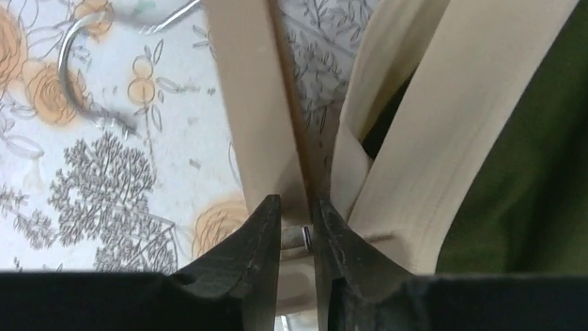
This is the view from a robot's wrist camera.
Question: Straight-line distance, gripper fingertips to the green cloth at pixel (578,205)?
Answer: about 101 mm

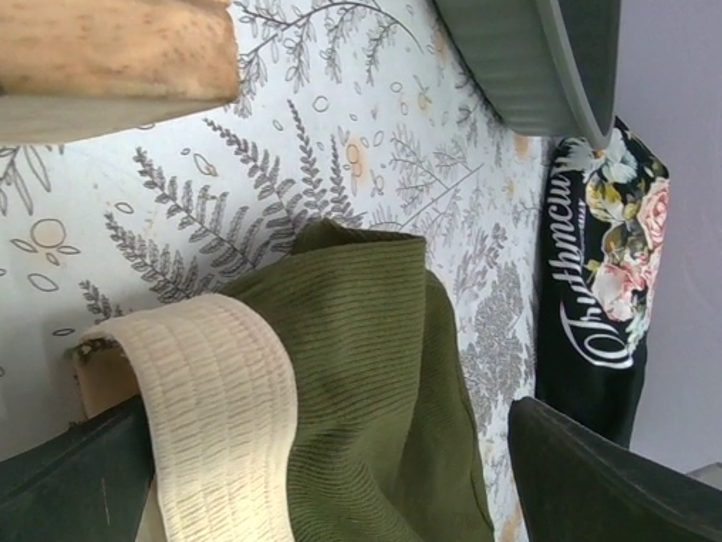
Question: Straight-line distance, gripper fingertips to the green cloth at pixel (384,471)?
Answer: about 72 mm

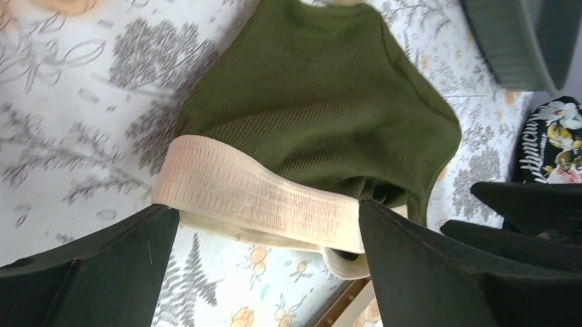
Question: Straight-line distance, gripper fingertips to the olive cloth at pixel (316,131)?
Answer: about 82 mm

